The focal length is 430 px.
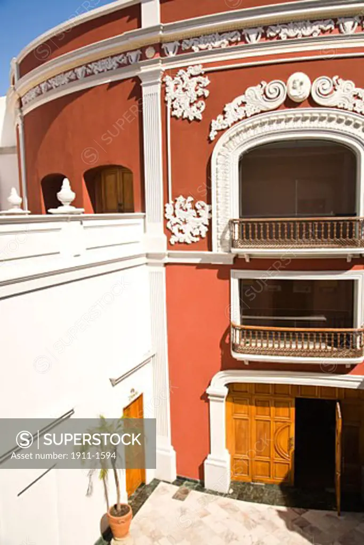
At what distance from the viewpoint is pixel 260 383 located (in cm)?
946

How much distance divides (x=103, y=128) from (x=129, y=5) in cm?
254

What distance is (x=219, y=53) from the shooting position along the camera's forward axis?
28.0 feet

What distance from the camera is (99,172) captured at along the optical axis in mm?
10938

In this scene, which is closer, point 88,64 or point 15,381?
point 15,381

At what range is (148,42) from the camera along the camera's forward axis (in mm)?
8891

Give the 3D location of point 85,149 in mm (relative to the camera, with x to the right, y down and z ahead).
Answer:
(-2286, -2923, 10188)

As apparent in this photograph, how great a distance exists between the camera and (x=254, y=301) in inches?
373

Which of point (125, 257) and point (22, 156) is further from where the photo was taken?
point (22, 156)

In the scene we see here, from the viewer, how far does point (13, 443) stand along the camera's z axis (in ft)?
19.7

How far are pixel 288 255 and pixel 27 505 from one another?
6.11 metres

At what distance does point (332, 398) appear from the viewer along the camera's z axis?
9406 millimetres

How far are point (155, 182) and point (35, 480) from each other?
238 inches

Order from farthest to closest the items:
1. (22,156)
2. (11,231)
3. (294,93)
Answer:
(22,156)
(294,93)
(11,231)

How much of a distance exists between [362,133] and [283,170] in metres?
1.68

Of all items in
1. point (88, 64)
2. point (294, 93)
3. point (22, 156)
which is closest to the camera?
point (294, 93)

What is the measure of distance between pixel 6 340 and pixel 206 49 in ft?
22.0

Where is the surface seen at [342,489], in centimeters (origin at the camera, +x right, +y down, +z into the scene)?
(357, 482, 954)

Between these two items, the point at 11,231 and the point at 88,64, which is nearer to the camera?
the point at 11,231

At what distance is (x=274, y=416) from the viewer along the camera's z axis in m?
9.59

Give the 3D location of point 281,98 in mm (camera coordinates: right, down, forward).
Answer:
(1925, -3371, 8305)

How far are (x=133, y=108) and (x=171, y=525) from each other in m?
8.72

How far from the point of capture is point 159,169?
923cm
